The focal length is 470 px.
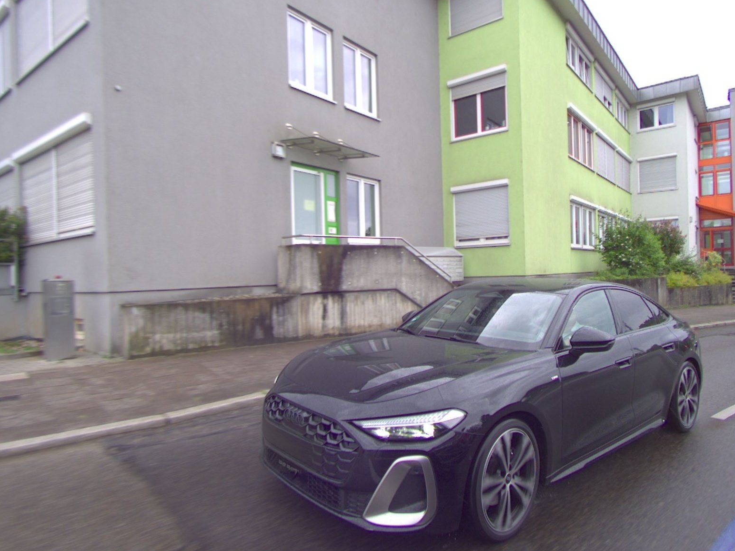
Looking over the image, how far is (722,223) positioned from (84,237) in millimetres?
33502

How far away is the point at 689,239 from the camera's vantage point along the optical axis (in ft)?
78.3

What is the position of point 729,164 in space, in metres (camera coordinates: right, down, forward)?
(22.02, -6.48, 27.99)

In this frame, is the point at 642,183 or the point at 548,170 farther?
the point at 642,183

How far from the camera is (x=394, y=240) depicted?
1291 cm

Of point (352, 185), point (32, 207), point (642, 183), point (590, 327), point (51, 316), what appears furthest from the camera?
point (642, 183)

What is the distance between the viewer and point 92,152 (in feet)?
24.6

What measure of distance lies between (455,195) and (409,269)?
5038mm

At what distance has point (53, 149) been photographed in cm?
876

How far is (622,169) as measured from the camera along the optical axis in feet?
77.2

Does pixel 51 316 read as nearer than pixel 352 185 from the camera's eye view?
Yes

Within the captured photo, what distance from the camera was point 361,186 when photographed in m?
12.0

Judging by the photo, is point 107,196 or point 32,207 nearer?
point 107,196

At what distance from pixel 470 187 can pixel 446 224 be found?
1343 millimetres

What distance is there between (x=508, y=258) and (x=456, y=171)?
3128 mm

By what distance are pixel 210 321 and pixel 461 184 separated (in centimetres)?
914

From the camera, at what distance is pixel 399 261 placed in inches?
413

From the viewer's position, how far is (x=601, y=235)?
19705mm

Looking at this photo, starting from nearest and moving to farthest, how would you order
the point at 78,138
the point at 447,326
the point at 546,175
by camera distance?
the point at 447,326 < the point at 78,138 < the point at 546,175

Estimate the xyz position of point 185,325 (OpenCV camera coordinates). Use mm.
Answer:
(-2945, 773, 7783)

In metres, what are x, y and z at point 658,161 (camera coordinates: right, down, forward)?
(15.57, -5.85, 24.76)

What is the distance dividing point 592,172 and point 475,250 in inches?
321

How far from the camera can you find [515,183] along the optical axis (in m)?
13.4
